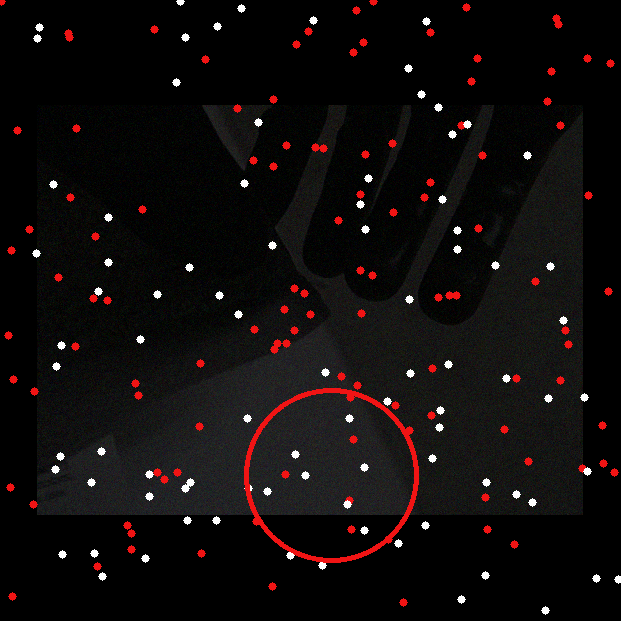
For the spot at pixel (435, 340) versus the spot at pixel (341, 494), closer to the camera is the spot at pixel (341, 494).
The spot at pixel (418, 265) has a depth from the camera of 53.2 cm.
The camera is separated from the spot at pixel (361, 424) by 52.3 cm.
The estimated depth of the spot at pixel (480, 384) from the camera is 53.4 cm.
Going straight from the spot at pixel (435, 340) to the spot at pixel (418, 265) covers 8.8 cm.
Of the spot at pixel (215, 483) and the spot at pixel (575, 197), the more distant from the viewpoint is the spot at pixel (575, 197).
